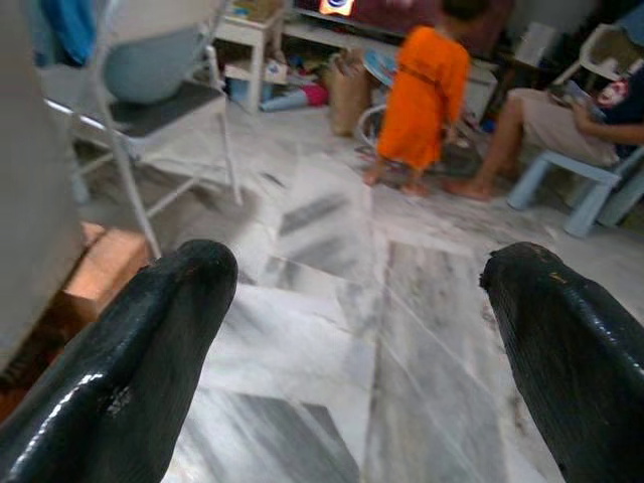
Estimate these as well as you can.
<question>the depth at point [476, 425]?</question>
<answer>It's about 95.8 cm away.</answer>
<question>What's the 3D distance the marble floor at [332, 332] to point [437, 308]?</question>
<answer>approx 34.7 cm</answer>
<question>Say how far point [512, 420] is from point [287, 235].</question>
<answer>They're about 81.5 cm apart.</answer>
